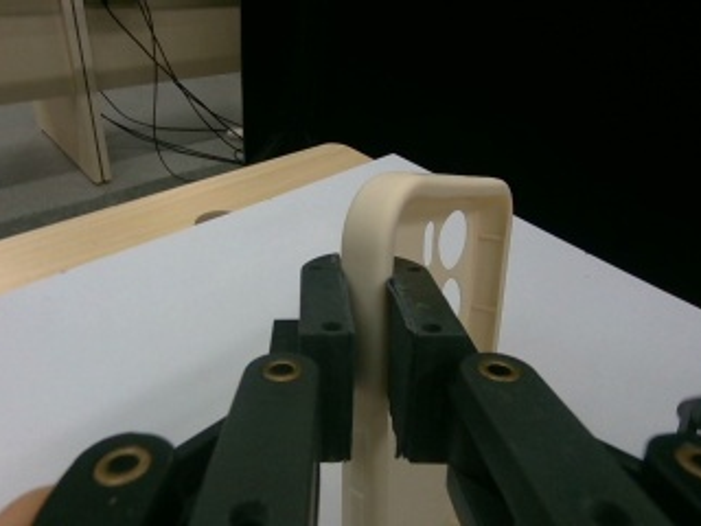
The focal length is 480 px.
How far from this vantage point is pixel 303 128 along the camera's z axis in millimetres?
1494

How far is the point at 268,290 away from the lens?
1.211 ft

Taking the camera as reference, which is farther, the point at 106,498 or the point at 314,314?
the point at 314,314

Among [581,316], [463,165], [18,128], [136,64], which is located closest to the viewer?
[581,316]

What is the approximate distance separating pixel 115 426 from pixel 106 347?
0.061 m

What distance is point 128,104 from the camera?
2098 millimetres

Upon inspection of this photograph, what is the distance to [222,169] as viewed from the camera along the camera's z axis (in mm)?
1861

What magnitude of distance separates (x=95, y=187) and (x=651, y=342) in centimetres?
178.1

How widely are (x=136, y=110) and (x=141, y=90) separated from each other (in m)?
0.130

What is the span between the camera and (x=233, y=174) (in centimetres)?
54.3

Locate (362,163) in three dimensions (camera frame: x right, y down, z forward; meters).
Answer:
(0.015, -0.127, 0.609)

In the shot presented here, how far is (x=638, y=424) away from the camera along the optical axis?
1.057ft

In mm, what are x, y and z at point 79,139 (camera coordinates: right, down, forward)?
(-963, -441, 1628)

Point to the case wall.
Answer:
[428,235]

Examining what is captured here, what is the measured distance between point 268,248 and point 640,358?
30.5 cm

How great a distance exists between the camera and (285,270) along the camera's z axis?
38.9cm

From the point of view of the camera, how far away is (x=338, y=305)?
0.289 ft

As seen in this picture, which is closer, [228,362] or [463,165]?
[228,362]
